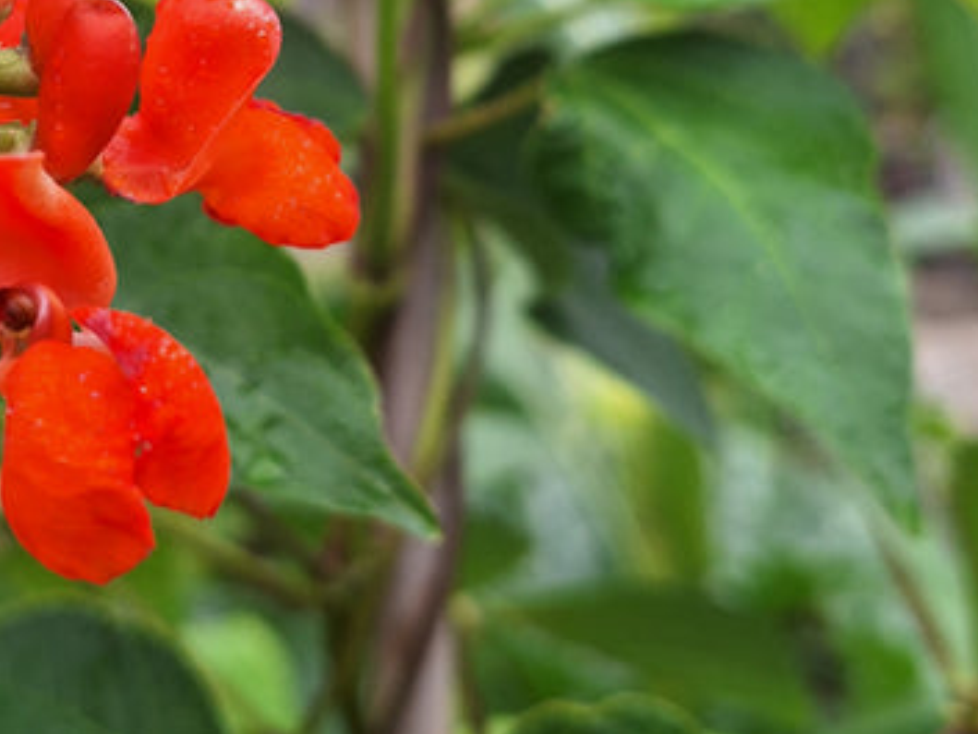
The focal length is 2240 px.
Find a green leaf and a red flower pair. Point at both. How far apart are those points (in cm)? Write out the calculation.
Green leaf: at (746, 228), depth ≈ 20.9 cm
Red flower pair: at (59, 367), depth ≈ 14.7 cm
Offset across the image ≈ 5.9 cm
Depth offset = 20.9 − 14.7 = 6.2 cm
Distance = √(offset across the image² + depth offset²) = √(5.9² + 6.2²) = 8.6 cm
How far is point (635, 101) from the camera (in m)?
0.223
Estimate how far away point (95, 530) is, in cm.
14.5
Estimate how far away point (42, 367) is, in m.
0.147
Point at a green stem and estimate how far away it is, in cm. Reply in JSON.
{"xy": [389, 40], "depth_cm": 21.1}
